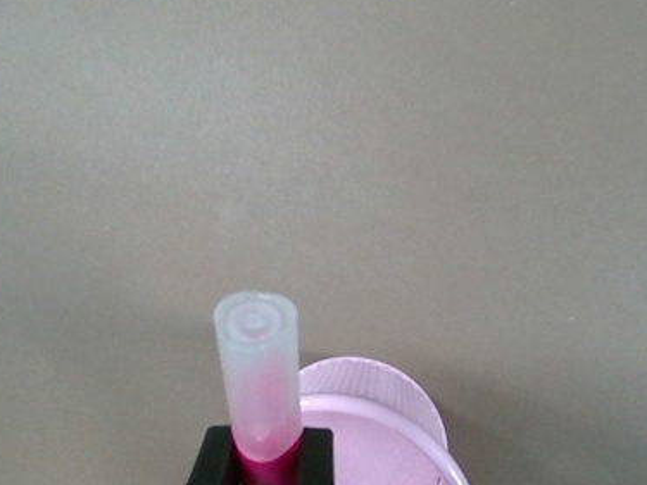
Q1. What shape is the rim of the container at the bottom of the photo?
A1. The rim is rounded, curving like part of a circle.

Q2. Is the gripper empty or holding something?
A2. It is holding something between its jaws.

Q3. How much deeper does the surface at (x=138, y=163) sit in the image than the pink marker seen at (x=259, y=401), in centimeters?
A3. It's 16.7 centimetres farther away.

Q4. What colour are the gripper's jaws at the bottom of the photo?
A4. Black

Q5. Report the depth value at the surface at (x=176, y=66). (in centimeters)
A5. That's 30.0 centimetres.

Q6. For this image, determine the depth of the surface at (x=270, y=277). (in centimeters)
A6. 29.4 centimetres from the camera.

